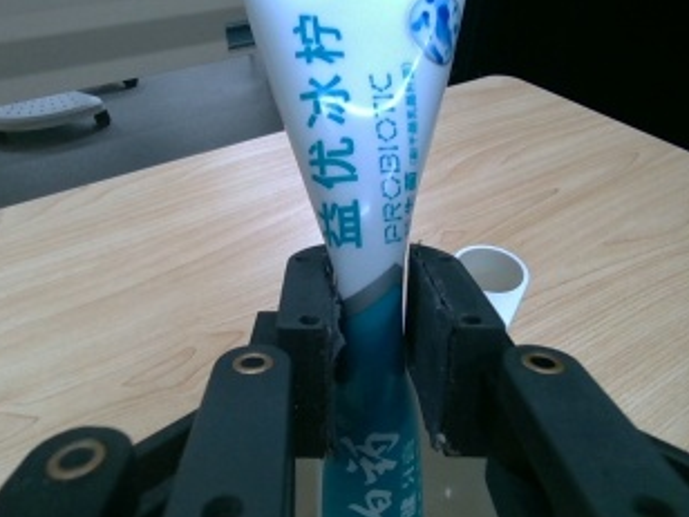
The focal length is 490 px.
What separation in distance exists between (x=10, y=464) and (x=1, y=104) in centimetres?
121.8

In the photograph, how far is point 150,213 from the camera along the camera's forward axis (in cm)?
32.4

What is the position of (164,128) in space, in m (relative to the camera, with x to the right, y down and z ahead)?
(-0.651, -0.468, 1.717)

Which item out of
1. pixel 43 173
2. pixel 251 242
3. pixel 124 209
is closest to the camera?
pixel 251 242

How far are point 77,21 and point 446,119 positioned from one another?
3.477 ft

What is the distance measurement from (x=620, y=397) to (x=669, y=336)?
0.054 meters

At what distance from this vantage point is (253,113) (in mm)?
1821

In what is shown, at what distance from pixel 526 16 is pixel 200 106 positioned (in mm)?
1220

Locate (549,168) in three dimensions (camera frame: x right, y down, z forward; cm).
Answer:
(15.5, -6.8, 37.6)

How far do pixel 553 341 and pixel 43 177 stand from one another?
5.332 ft

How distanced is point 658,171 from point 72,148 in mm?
1712

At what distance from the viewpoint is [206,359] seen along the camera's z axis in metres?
0.235

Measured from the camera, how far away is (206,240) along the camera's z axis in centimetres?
30.3

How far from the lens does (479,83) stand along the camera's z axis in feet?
1.644

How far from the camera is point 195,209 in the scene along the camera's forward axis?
32.8 centimetres

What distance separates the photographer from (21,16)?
1.030 meters

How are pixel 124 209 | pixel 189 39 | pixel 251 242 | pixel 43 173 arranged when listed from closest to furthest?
1. pixel 251 242
2. pixel 124 209
3. pixel 189 39
4. pixel 43 173

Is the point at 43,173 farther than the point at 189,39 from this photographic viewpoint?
Yes

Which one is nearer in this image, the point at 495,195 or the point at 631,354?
the point at 631,354

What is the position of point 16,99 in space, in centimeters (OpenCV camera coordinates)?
(-78.3, -38.0, 111.4)

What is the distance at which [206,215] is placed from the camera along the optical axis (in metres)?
0.322

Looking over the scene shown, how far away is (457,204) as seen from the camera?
33.9 cm

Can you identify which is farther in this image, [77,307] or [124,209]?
[124,209]
